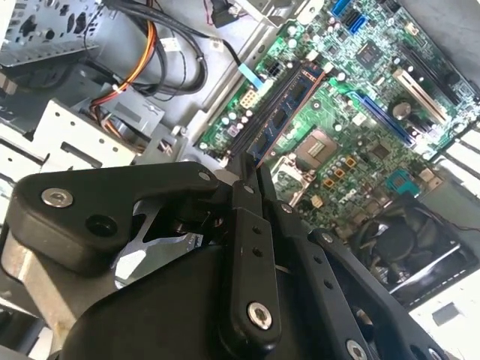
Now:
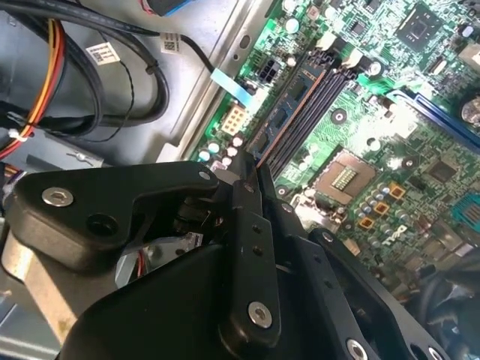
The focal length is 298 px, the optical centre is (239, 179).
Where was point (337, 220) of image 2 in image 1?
[309, 178]
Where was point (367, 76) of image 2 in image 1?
[336, 81]
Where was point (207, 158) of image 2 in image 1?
[226, 123]
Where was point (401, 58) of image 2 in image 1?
[358, 72]
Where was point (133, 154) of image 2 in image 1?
[174, 116]
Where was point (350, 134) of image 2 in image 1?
[322, 118]
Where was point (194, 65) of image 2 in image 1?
[227, 59]
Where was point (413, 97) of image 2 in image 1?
[363, 98]
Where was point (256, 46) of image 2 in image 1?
[268, 53]
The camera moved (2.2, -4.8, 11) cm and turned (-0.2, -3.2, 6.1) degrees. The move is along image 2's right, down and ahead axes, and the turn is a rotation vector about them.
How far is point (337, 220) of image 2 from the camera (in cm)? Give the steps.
Same point in image 1: (309, 178)
Lens distortion: small
Corrected for the turn = (309, 178) rotated by (0.2, 3.2, -6.1) degrees = (326, 169)
Shift in y = 169 - 220 = -51 px
Pixels from centre = 169 - 179 = -10 px
Depth = (focal length · move down - pixels from centre · move ahead) / shift = (298 · (-4.8) - (-10) · 11) / (-51) = (-1430.4 - (-110)) / (-51) = -1320.4 / (-51) = 25.9 cm
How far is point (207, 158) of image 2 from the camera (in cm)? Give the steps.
Same point in image 1: (226, 123)
Lens distortion: small
Corrected for the turn = (226, 123) rotated by (0.2, 3.2, -6.1) degrees = (237, 123)
Shift in y = 123 - 158 = -35 px
Pixels from centre = 123 - 179 = -56 px
Depth = (focal length · move down - pixels from centre · move ahead) / shift = (298 · (-4.8) - (-56) · 11) / (-35) = (-1430.4 - (-616)) / (-35) = -814.4 / (-35) = 23.3 cm
